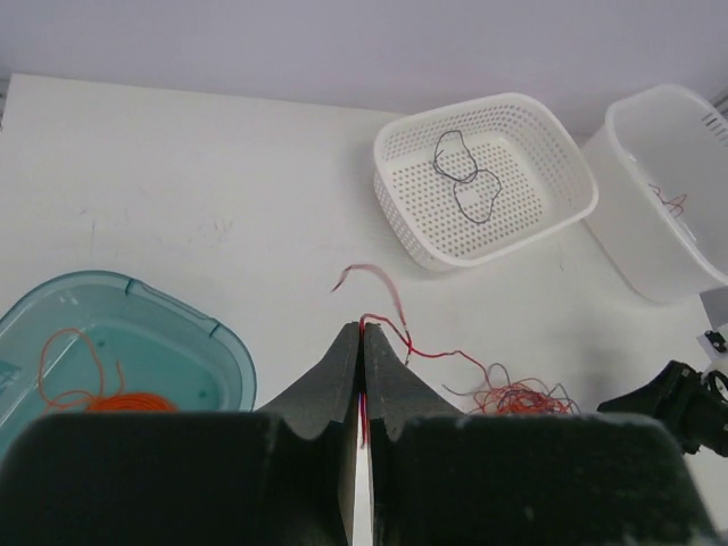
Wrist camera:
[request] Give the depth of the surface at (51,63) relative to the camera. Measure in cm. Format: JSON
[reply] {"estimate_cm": 60.7}
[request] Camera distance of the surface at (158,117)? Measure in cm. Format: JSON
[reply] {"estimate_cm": 64.7}
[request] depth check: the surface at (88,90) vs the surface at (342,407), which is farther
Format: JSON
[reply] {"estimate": "surface at (88,90)"}
